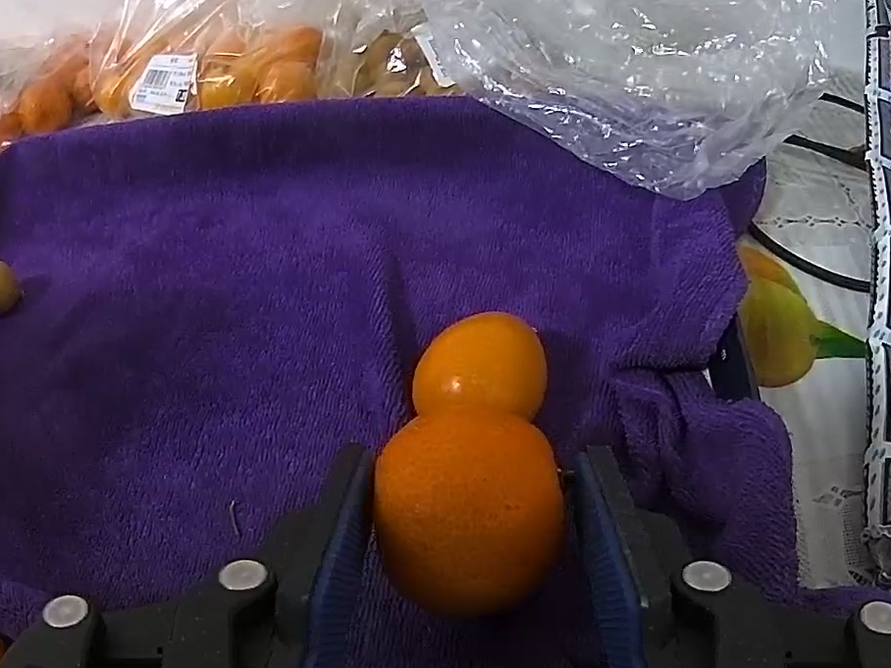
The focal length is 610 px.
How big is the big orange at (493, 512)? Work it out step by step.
True size ≈ 3.3 cm
Edges: (373, 512), (563, 512)
Size in pixels = 563 - 373 = 190 px
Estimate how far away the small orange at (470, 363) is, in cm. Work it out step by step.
True size ≈ 3.0 cm
Edges: (419, 361), (546, 367)
Size in pixels = √((546 - 419)² + (367 - 361)²) = 127 px
Distance = focal length × true size / size in pixels = 610 × 3.0 / 127 = 14.4 cm
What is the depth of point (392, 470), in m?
0.102
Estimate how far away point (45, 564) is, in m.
0.127
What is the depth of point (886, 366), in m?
0.144
